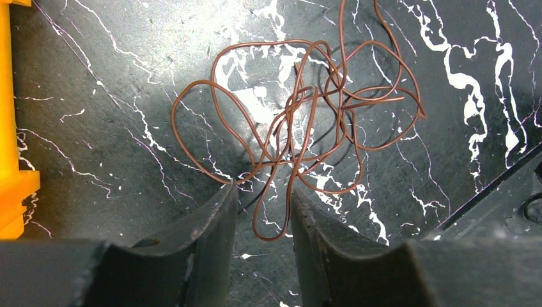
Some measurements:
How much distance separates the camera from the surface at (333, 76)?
Roughly 0.182 metres

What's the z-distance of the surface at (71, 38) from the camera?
Roughly 0.138 metres

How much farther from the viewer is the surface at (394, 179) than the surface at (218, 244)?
Roughly 0.142 metres

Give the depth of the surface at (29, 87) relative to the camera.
Roughly 0.138 metres

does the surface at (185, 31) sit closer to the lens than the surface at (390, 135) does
Yes

